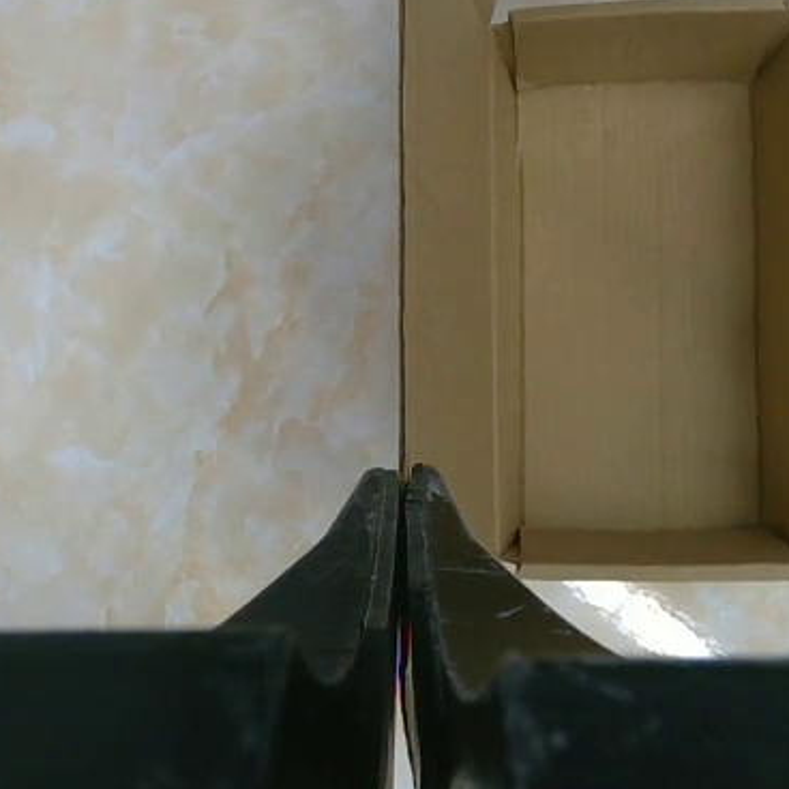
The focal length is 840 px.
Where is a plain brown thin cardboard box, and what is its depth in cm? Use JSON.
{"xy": [614, 161], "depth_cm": 31.6}
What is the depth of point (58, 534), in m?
0.33
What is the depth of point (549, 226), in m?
0.32
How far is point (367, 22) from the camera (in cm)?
33.2
